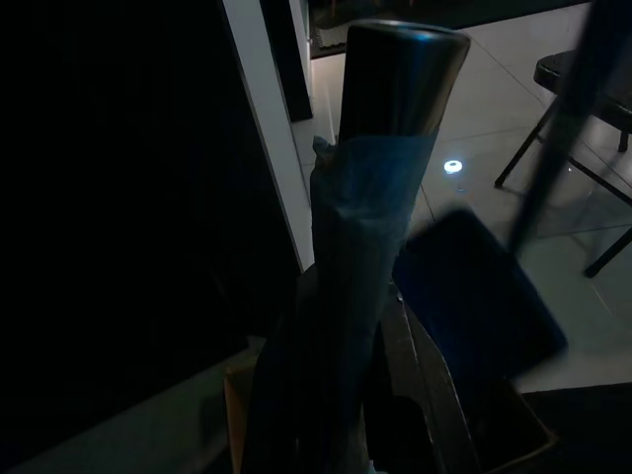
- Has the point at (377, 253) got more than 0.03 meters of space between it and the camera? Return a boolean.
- True
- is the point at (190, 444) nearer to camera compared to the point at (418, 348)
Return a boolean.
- False
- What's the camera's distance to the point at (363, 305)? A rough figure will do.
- 0.07 meters
